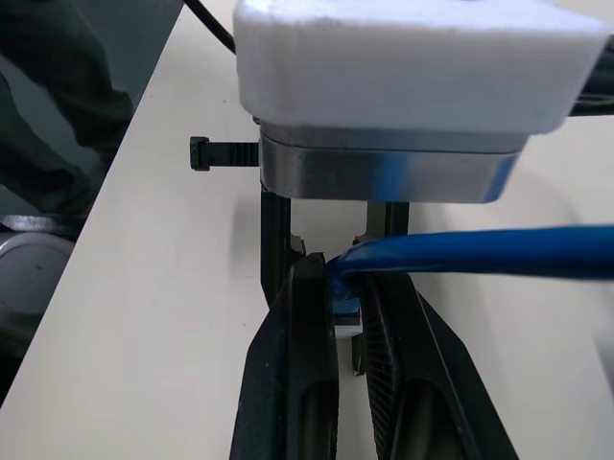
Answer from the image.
| Euclidean distance the spot at (357, 247) to the spot at (507, 154) (m) | 0.032 |
| 3D distance between the spot at (451, 157) and the spot at (49, 255) (m) | 0.329 |
| the spot at (507, 154) z distance from camera (m) | 0.062 |
| depth at the spot at (311, 167) (m) | 0.065 |
